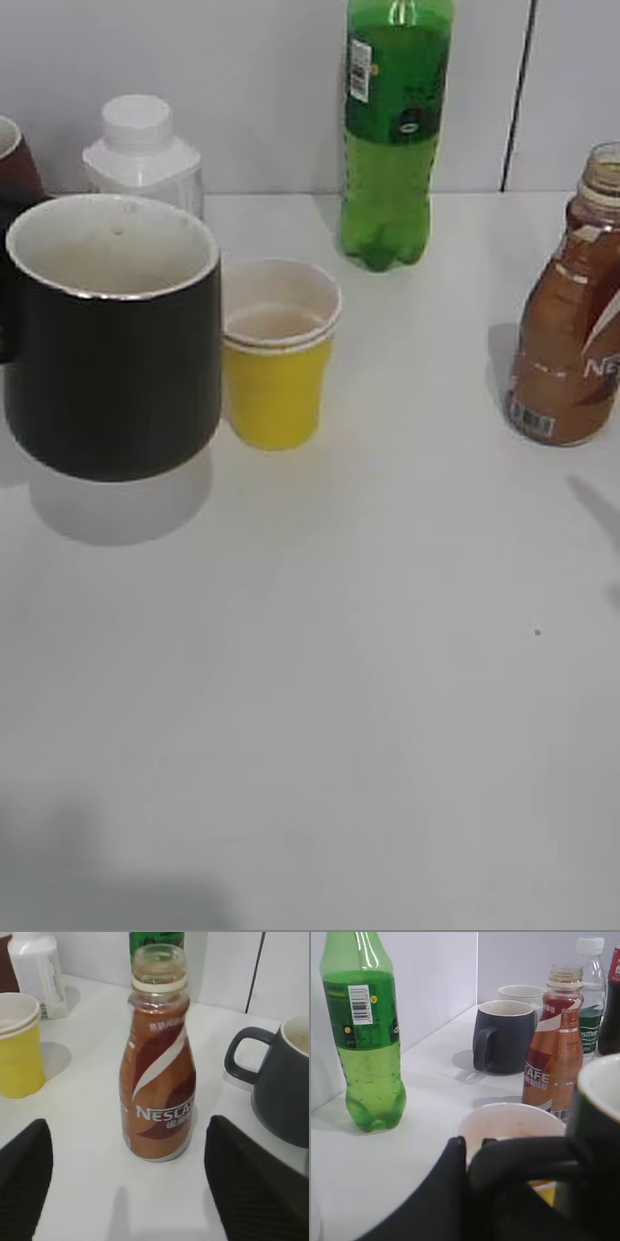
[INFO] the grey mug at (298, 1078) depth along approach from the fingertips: 8.6cm
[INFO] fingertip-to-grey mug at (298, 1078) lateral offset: Right 11.0cm
